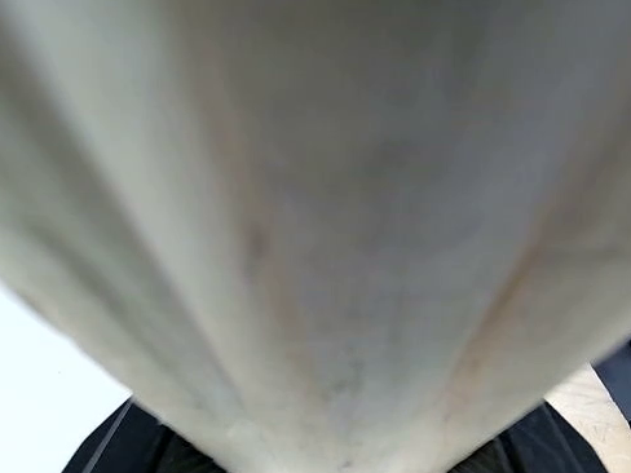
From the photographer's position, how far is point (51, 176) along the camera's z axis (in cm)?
4.4

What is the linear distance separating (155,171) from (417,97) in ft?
0.09

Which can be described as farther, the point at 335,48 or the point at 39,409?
the point at 39,409

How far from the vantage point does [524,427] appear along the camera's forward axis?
5.6 centimetres

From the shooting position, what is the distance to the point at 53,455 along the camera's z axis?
15.7cm

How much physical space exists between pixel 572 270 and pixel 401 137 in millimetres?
26

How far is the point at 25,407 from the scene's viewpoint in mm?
169

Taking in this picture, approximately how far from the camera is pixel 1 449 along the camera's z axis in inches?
6.08

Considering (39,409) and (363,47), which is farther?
(39,409)

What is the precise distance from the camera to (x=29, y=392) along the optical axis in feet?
0.57

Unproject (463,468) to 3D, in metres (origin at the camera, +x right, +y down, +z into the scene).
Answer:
(0.027, 0.043, 0.066)

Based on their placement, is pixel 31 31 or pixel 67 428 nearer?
pixel 31 31

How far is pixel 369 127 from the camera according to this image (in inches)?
1.55

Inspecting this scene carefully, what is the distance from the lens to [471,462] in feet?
0.21

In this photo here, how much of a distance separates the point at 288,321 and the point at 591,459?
0.05 metres

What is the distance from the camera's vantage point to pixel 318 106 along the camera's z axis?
0.131 feet

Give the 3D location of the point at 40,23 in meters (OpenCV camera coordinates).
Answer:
(-0.027, -0.020, 0.044)

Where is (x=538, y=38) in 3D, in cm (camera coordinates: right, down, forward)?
(2.0, -1.8, 3.7)

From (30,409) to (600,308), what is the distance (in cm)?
21.0

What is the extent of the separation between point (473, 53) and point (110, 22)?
3.4 centimetres
